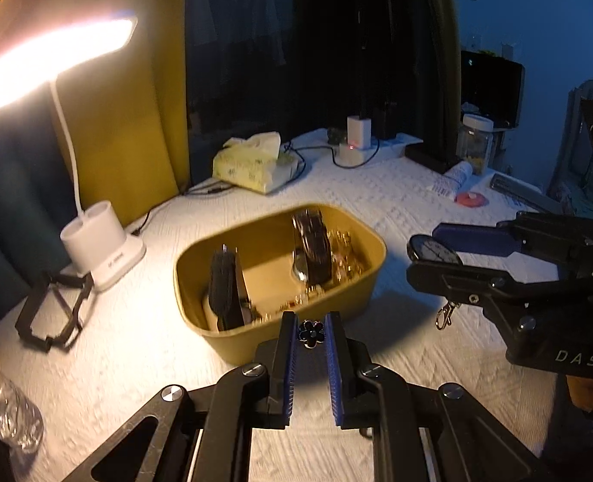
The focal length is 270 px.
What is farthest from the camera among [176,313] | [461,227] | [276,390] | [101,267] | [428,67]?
[428,67]

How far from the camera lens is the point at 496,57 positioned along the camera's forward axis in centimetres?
98.6

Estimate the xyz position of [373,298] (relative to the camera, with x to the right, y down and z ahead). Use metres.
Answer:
(0.070, 0.052, 0.231)

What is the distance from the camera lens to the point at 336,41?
722 millimetres

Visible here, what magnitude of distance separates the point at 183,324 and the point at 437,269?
213mm

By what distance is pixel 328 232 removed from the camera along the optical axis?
0.269 meters

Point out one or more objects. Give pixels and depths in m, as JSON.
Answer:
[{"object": "lit white desk lamp", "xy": [102, 248], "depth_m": 0.285}, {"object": "small black flower-shaped jewel", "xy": [310, 334], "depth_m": 0.121}, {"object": "tissue pack", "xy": [254, 162], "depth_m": 0.381}, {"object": "tan tray", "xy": [358, 288], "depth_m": 0.185}]

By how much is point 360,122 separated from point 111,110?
414mm

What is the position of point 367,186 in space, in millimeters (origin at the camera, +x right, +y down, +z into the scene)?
(112, -88, 404)

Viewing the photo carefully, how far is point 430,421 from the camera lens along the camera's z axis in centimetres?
5.6

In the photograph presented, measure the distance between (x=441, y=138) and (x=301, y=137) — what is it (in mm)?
599

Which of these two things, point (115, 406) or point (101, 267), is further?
point (101, 267)

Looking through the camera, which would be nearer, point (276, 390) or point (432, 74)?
point (276, 390)

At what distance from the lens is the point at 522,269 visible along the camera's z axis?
22.8 centimetres

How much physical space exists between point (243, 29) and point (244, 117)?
0.731 feet

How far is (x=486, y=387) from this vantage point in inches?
5.56

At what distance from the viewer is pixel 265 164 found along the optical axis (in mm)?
376

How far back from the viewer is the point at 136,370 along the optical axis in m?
0.180
